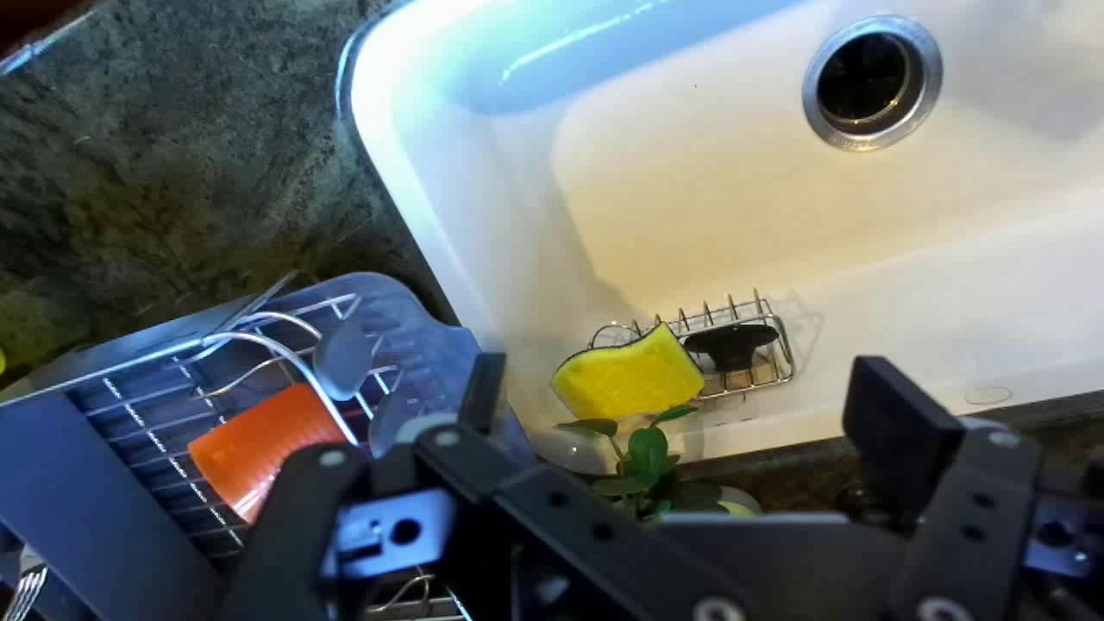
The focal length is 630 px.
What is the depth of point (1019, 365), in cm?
43.9
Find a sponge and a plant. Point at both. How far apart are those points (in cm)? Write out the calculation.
Sponge: at (638, 378), depth ≈ 51.5 cm
Plant: at (645, 488), depth ≈ 49.1 cm
Gap across the image ≈ 8.3 cm
Depth gap = 51.5 − 49.1 = 2.4 cm
Straight-line distance = √(gap across the image² + depth gap²) = √(8.3² + 2.4²) = 8.6 cm
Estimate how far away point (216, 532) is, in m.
0.64
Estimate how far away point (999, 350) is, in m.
0.45
